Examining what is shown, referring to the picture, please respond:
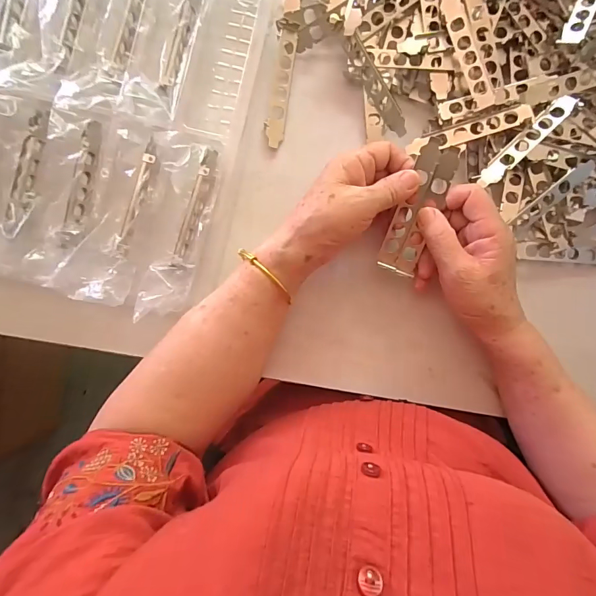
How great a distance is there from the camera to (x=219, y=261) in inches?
14.89

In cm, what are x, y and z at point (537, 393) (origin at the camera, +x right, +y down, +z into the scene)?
(21.0, 8.2, 32.1)

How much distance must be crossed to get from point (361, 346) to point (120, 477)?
8.78 inches

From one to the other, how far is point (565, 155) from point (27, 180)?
513mm

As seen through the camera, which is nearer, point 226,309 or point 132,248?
point 226,309

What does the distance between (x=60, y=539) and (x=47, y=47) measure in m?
0.39

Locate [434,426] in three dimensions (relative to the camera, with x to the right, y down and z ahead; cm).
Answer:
(12.1, 11.1, 33.2)

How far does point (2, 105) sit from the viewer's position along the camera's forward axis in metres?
0.33

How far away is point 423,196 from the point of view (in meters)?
0.32

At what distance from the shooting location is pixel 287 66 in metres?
0.36

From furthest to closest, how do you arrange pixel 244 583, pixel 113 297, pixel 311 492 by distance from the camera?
pixel 113 297
pixel 311 492
pixel 244 583

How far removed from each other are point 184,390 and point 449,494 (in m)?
0.21

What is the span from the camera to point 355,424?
0.34m

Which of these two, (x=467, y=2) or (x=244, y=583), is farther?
(x=467, y=2)

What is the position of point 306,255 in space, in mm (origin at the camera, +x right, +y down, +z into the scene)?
(8, -36, 309)

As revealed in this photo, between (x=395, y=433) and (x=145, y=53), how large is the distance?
0.43 meters

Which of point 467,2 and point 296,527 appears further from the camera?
point 467,2

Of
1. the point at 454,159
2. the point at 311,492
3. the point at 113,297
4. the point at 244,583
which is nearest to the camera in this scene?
the point at 244,583

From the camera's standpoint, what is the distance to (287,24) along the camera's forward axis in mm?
350

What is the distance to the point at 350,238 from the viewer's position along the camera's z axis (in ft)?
0.98

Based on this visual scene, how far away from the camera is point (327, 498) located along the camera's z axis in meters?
0.22

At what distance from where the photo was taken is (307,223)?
0.971ft

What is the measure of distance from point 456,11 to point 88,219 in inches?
15.88
